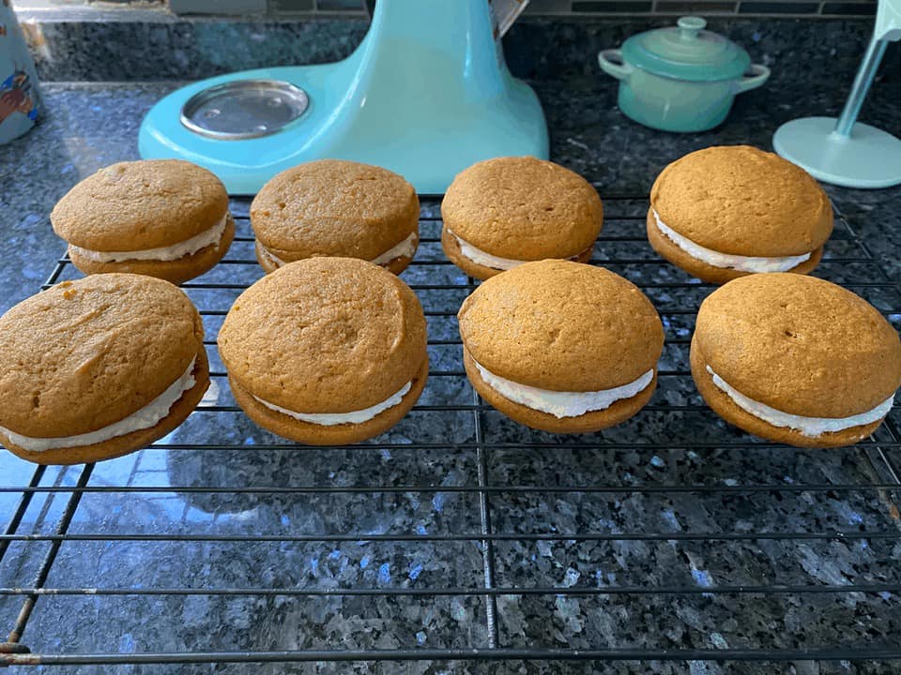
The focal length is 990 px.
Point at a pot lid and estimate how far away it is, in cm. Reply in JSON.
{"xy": [686, 52], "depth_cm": 70.9}
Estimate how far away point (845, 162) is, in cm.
71.4
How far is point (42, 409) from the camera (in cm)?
48.5
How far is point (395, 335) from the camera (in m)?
0.515
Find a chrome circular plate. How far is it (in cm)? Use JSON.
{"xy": [244, 109], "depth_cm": 69.8}
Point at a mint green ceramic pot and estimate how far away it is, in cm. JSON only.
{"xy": [680, 75], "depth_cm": 71.2}
